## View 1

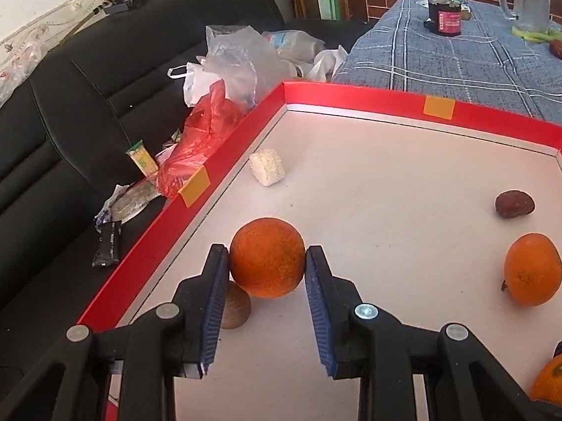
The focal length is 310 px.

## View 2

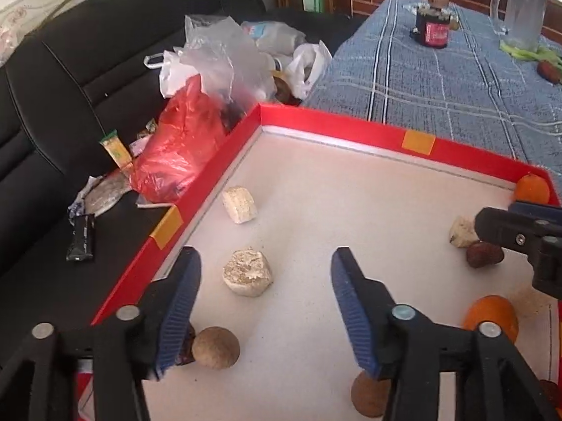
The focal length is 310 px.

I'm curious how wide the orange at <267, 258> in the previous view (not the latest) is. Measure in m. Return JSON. {"value_m": 0.028}
